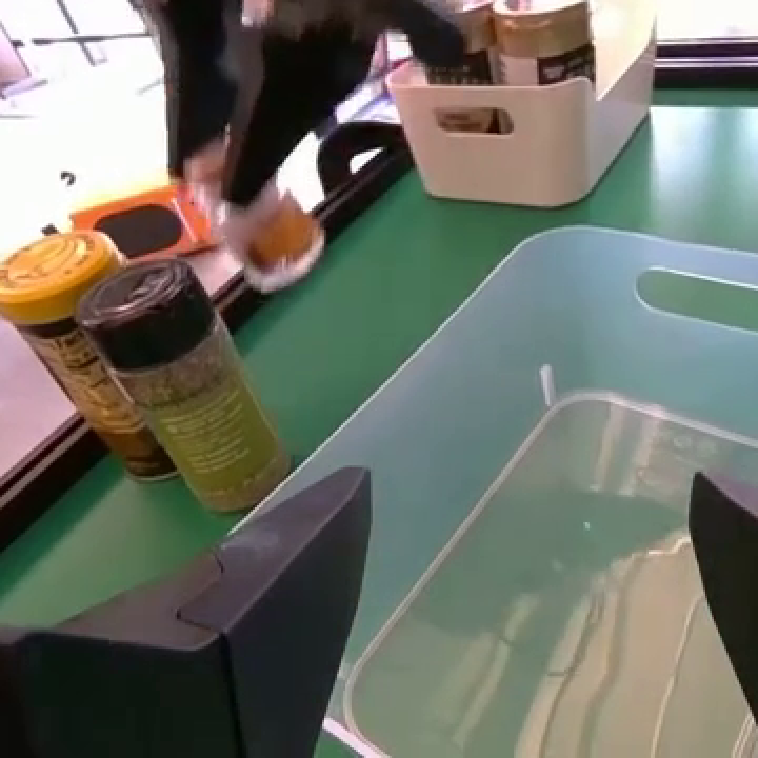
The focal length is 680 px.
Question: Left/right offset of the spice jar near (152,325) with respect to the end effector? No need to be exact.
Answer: 0.12 m to the left

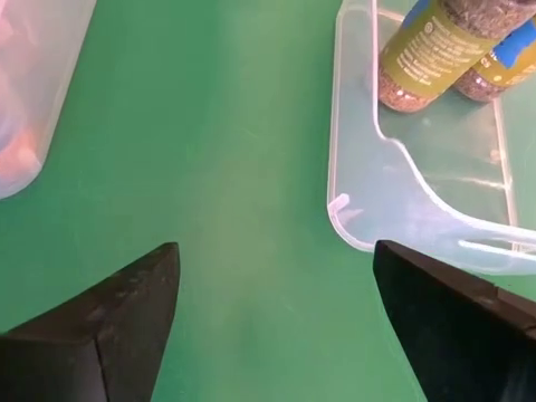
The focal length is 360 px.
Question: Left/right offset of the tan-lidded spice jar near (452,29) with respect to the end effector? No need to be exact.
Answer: 0.09 m to the right

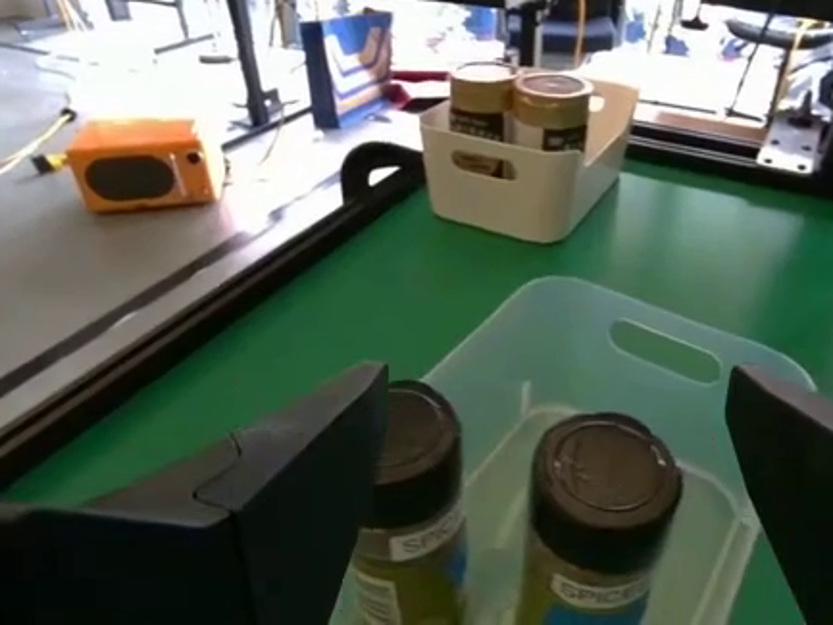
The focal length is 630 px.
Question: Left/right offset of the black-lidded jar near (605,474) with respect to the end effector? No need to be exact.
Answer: 0.02 m to the right

